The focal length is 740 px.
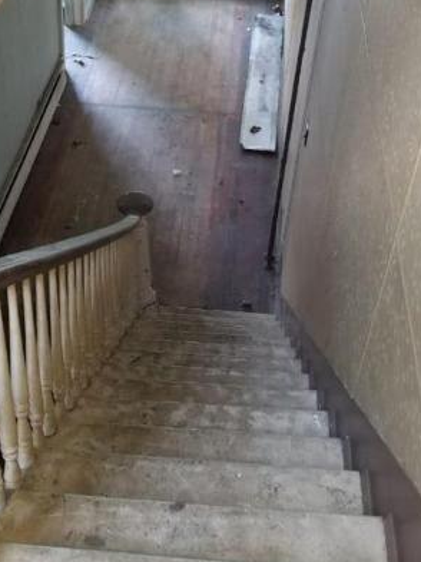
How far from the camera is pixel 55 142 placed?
19.8 feet

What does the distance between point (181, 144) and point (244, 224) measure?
1050 mm

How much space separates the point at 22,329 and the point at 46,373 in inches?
6.7

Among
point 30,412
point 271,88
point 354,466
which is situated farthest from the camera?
point 271,88

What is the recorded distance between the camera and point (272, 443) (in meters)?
2.42

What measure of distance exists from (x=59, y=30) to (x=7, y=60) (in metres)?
1.49

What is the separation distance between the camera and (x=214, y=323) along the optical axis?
173 inches

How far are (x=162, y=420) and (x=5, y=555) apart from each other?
1205 mm

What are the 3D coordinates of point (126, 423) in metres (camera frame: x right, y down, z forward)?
(-0.28, 0.47, 2.52)

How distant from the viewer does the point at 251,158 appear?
6132 mm

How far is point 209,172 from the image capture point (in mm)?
5973

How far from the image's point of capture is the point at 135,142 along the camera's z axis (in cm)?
615

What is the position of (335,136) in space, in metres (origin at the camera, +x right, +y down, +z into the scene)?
(0.54, -0.62, 3.19)

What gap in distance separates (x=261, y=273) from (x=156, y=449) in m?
3.05

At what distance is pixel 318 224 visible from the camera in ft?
11.3

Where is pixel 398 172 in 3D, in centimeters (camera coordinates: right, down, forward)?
(49, -28, 195)

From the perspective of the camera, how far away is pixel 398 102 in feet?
6.68

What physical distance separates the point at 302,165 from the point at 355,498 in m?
2.71

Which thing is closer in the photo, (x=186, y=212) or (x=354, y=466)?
(x=354, y=466)

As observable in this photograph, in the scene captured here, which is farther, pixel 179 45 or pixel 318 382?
pixel 179 45

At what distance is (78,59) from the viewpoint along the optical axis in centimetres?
703

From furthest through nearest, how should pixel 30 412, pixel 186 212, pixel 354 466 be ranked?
pixel 186 212 > pixel 354 466 > pixel 30 412
